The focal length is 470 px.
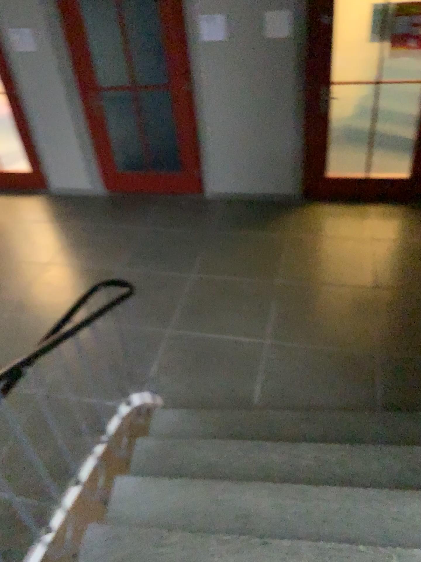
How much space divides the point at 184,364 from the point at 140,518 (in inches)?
54.8

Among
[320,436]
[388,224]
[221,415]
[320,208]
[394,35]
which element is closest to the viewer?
[320,436]

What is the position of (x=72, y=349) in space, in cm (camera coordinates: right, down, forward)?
(-98, 53, 339)

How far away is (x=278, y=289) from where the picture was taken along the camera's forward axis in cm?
376

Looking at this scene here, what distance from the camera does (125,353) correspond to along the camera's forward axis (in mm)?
3361

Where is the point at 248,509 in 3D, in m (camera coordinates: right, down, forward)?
(0.16, 0.96, 1.94)

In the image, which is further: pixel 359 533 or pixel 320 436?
pixel 320 436

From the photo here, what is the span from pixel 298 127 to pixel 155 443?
3.20 metres

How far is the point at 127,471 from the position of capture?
226cm

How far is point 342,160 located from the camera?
4.64 m

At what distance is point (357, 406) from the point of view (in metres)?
2.78

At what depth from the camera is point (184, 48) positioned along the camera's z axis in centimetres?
423

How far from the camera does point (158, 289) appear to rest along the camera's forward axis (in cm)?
391

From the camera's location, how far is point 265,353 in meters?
3.26

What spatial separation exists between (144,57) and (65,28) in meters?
0.75

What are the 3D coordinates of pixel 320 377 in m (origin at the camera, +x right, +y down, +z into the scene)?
(0.71, 0.66, 3.04)

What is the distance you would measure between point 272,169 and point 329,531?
355 centimetres

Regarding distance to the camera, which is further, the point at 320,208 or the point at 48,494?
the point at 320,208

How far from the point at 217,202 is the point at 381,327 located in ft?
7.44

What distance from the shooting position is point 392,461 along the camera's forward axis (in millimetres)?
2223

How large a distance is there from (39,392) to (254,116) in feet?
9.90

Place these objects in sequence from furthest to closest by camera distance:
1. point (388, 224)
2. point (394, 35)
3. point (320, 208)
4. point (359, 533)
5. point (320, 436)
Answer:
point (320, 208) → point (388, 224) → point (394, 35) → point (320, 436) → point (359, 533)

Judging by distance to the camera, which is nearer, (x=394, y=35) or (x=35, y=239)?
(x=394, y=35)
